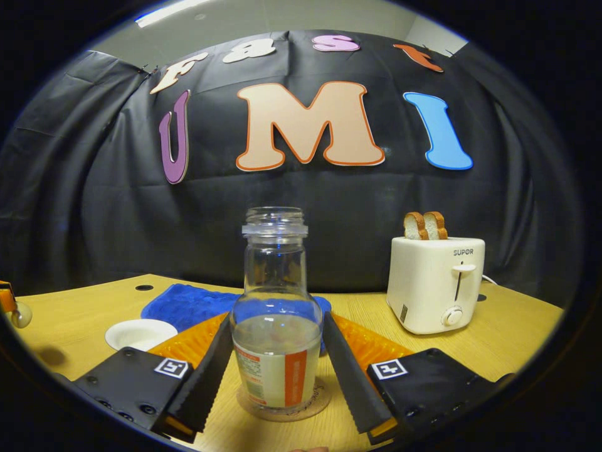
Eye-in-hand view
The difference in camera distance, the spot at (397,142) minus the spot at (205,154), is -81 mm.
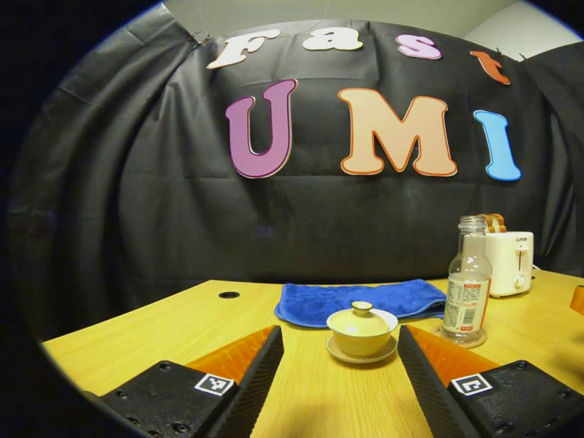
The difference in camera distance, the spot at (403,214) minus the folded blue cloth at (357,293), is 148 mm.
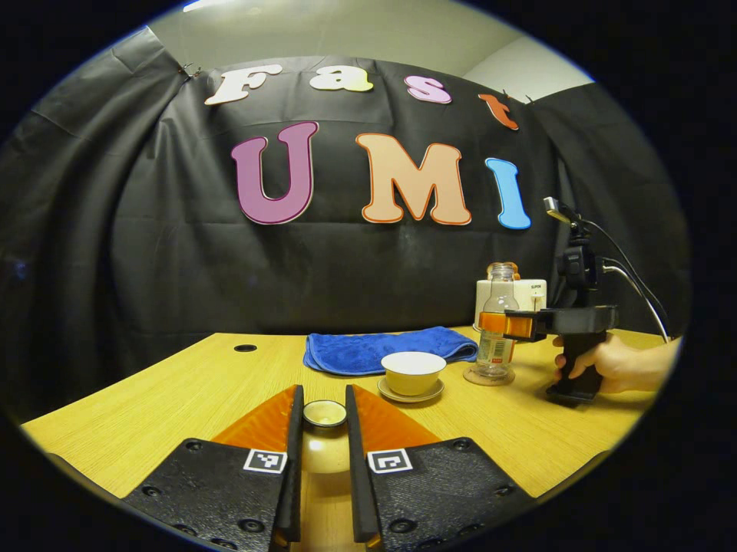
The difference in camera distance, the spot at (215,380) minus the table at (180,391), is 63 mm.
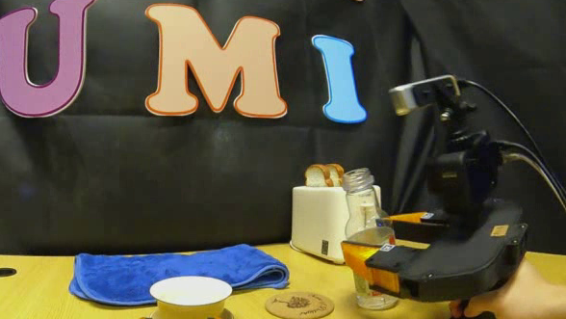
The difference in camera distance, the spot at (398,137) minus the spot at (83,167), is 275 mm.
